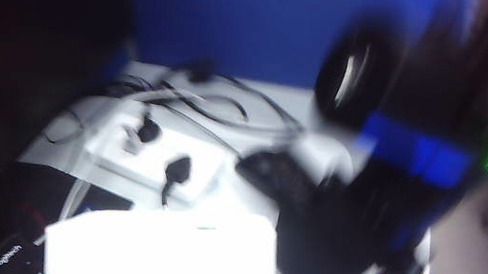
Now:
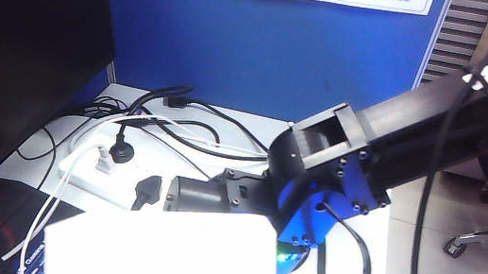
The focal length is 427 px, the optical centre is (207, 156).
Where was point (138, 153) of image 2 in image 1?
[165, 132]
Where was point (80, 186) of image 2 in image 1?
[109, 168]
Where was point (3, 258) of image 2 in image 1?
[36, 243]
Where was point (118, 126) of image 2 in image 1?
[142, 104]
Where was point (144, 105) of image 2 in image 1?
[167, 81]
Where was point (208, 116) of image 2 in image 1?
[234, 90]
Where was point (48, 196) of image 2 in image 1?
[77, 179]
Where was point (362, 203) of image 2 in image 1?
moved
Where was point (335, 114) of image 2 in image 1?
moved
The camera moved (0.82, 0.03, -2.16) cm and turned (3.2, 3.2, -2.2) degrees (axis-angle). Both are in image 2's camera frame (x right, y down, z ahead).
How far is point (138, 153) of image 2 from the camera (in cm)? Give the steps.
In image 1: (165, 132)
Lens distortion: small
With the camera's turn undone = (165, 132) rotated by (-3.2, -3.2, 2.2) degrees = (141, 154)
Shift in x = 141 - 138 = 3 px, too small to triangulate
Depth by eye: about 64.1 cm
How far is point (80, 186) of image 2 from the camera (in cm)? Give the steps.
In image 1: (109, 168)
Lens distortion: small
With the camera's turn undone = (109, 168) rotated by (-3.2, -3.2, 2.2) degrees = (82, 188)
Shift in x = 82 - 80 = 2 px, too small to triangulate
Depth by eye: about 60.0 cm
